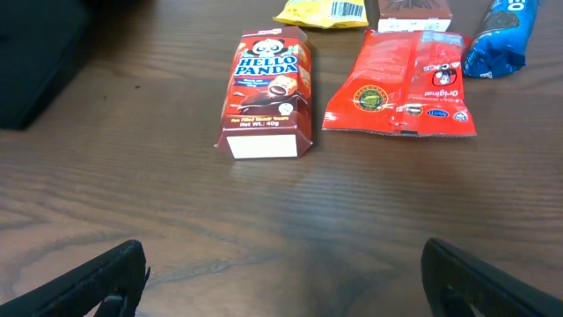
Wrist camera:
Query: wrist cam: the red packet @ <398, 98> above or below the jaws' center line, how far
Give it in inches. Tell me briefly.
Result: Target offset 0.7 in up.
Query: fingertips to the Hello Panda box @ <266, 106>, forward component along the tool axis only? Give it in inches. Tell me briefly.
Result: Estimated 5.7 in.
Query: Distance the end effector must still advance to draw even with the red packet @ <398, 98>? Give it in inches. Tell me briefly.
Result: 6.2 in along the approach axis.
Query: In the gripper's own coordinates, how far up or down is the Hello Panda box @ <266, 106> from its approach axis? Give it in inches. Tell me briefly.
Result: 0.6 in up in the tool frame.
Query: How far is the red packet @ <398, 98> laterally from where the fingertips are? Give it in inches. Tell me briefly.
Result: Roughly 3.8 in to the right.
Query: Left/right offset of the Hello Panda box @ <266, 106> with respect to the end effector? Give it in inches. Tell me briefly.
Result: Looks like 0.4 in to the left.
Query: How much more must the gripper move forward for its fingers to be level with the blue Oreo pack @ <495, 60>? Give it in inches. Tell me briefly.
Result: Roughly 8.1 in.
